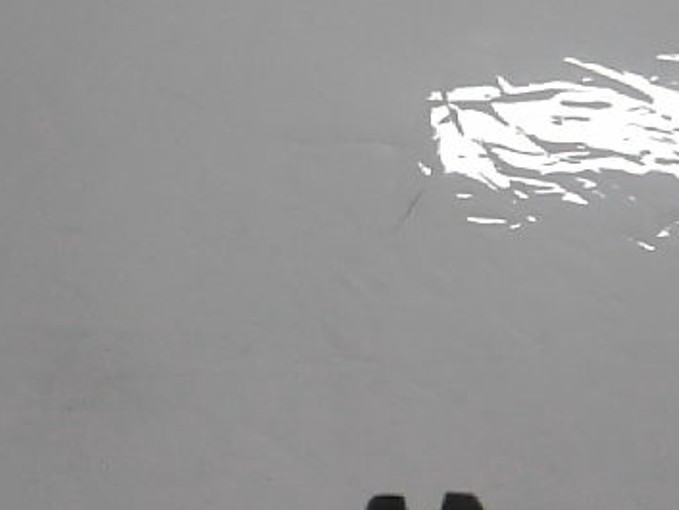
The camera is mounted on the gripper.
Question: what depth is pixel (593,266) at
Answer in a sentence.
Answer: The z-distance from the camera to pixel (593,266) is 27.9cm.

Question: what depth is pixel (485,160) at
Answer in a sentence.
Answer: The z-distance from the camera to pixel (485,160) is 29.3cm.

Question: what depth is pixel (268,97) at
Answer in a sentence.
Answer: The z-distance from the camera to pixel (268,97) is 30.2cm.

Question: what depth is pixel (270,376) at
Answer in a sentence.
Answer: The z-distance from the camera to pixel (270,376) is 27.0cm.

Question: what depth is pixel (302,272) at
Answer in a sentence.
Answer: The z-distance from the camera to pixel (302,272) is 28.1cm.

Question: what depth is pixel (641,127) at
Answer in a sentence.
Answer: The z-distance from the camera to pixel (641,127) is 29.6cm.

